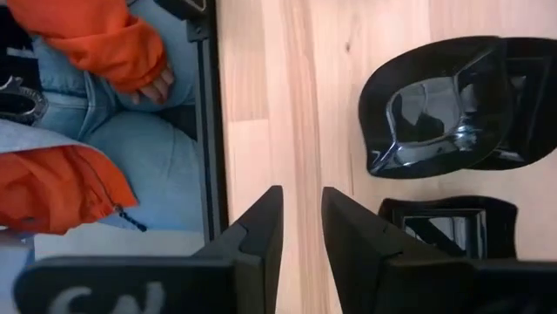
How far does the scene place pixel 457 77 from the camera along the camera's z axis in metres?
0.184

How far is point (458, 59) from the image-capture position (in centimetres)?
18.3

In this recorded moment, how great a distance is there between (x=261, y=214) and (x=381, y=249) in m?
0.033

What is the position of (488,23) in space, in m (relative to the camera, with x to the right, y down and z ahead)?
(0.163, -0.102, 0.215)

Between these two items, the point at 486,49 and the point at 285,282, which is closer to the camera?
the point at 486,49

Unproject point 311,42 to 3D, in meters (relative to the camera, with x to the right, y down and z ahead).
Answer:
(0.031, -0.104, 0.258)

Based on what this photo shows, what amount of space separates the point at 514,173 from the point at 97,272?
270 mm

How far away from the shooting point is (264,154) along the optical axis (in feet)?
0.903

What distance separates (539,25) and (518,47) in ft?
0.204

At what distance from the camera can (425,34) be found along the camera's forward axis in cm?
22.9

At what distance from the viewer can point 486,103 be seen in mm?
177

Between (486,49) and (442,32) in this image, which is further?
(442,32)

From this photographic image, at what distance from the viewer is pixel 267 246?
6.3 cm

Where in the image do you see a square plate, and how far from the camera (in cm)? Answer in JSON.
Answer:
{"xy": [448, 228], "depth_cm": 21.6}

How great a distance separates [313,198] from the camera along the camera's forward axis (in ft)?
0.859

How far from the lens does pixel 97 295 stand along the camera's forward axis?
35 mm

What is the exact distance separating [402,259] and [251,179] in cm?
22.9

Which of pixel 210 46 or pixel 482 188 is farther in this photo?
pixel 210 46
